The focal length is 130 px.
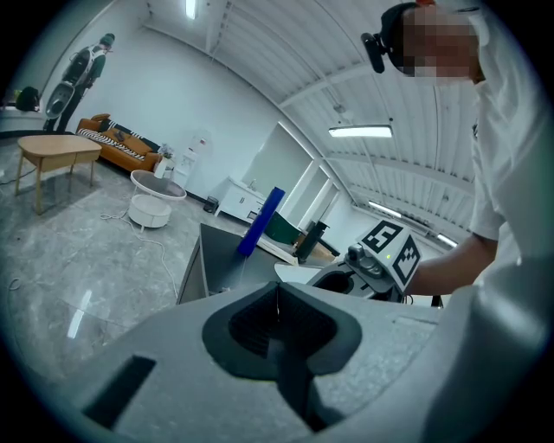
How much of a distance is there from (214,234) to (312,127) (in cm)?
359.6

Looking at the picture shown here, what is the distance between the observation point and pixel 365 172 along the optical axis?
323.3cm

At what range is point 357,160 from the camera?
2.746m

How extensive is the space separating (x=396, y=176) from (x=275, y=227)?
3231 millimetres

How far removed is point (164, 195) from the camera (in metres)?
0.949

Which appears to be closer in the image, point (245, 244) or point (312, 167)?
point (245, 244)

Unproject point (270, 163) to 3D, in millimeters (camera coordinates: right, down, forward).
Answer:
(-178, -1371, 3180)

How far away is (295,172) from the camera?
3654 mm

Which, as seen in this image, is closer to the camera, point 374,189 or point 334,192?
point 374,189

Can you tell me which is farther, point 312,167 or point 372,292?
point 312,167

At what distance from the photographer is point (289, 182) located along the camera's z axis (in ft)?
12.157

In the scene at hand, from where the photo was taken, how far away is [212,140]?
2.311 meters

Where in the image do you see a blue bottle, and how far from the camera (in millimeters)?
(260, 221), 304 millimeters

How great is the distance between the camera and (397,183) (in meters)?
2.565

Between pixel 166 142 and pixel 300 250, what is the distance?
308.3cm

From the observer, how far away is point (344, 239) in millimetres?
5236

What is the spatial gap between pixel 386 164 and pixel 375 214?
299.8 cm

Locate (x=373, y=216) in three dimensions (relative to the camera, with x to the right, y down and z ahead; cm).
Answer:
(386.2, -4.2, 458.6)
